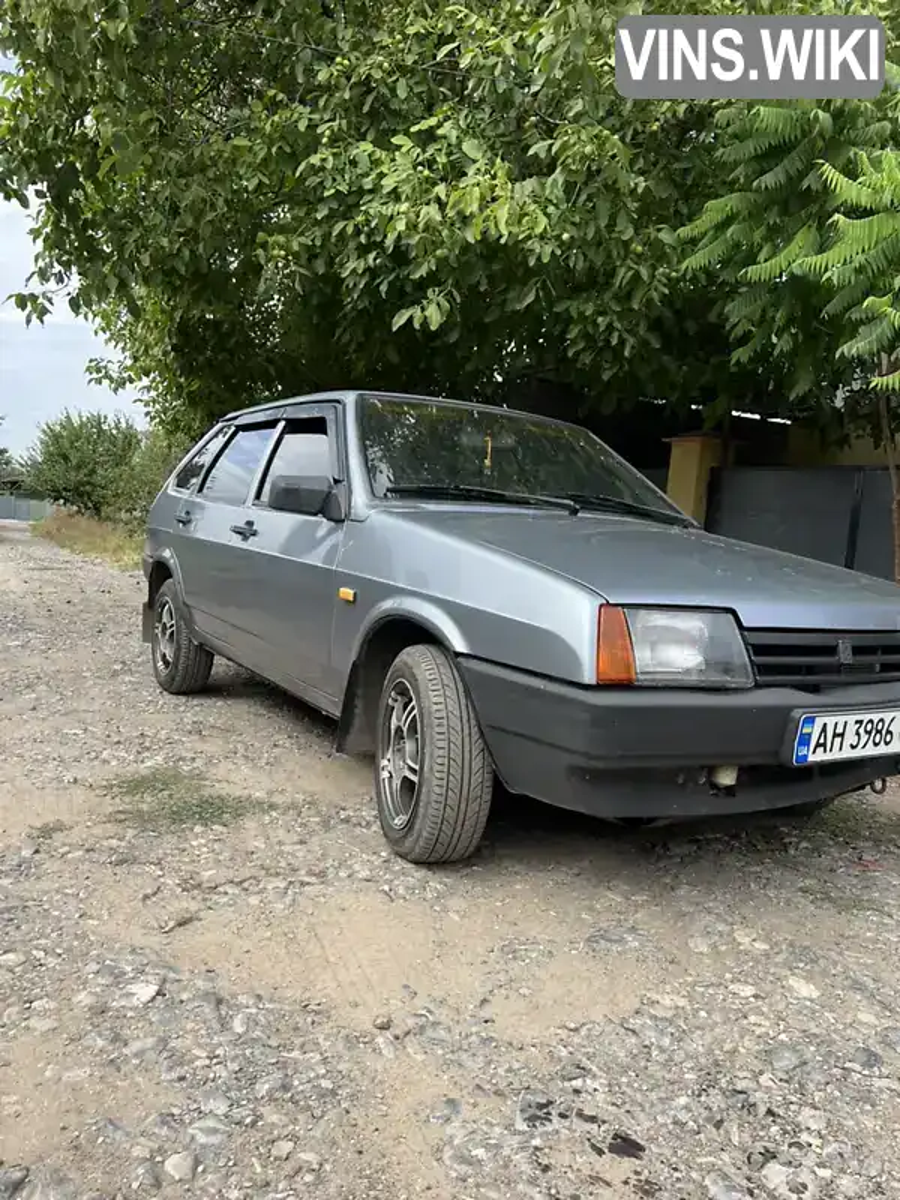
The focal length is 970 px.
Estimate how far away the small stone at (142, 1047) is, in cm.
210.5
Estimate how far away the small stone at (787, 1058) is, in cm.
218.0
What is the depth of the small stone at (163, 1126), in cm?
185.3
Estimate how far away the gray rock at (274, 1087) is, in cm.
199.5
